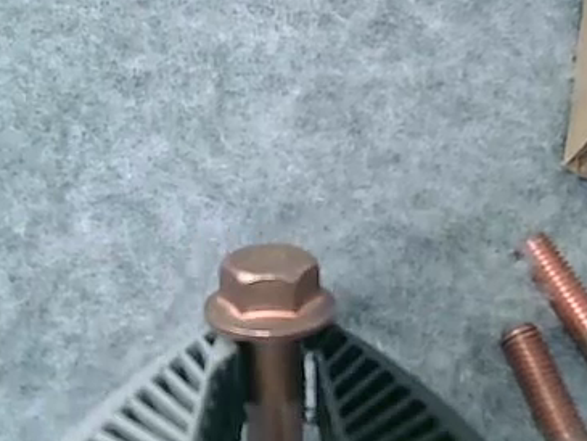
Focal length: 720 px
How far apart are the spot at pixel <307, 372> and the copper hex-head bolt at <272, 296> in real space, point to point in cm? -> 1.4
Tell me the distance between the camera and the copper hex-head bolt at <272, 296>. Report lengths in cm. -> 11.5
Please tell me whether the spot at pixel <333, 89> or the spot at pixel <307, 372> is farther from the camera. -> spot at pixel <333, 89>
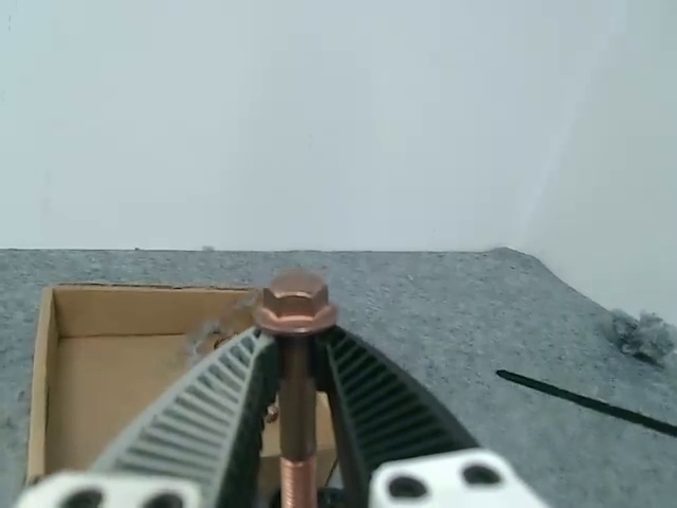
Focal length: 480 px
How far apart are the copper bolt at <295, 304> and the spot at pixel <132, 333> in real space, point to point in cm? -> 27.6
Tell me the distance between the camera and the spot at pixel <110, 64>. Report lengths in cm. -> 39.2
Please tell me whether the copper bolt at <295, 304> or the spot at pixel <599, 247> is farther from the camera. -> spot at pixel <599, 247>
